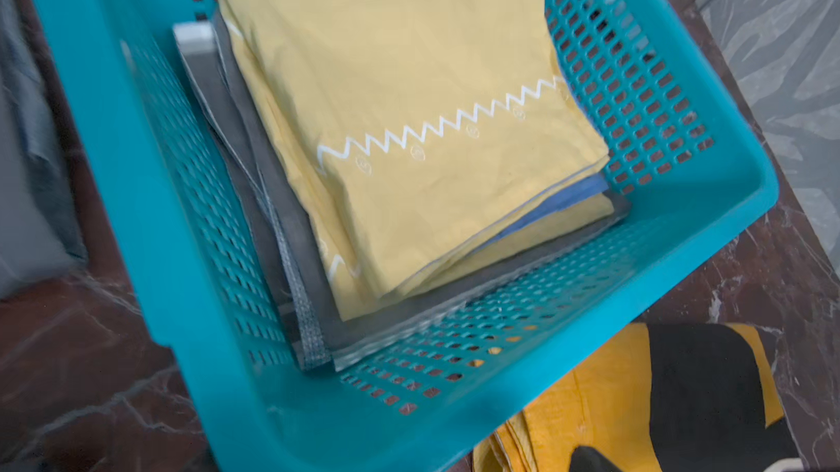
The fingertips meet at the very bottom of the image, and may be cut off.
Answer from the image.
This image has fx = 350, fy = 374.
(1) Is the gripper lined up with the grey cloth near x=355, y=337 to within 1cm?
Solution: no
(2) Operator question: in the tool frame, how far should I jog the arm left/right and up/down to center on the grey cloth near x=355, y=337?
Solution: left 2.1cm; down 2.4cm
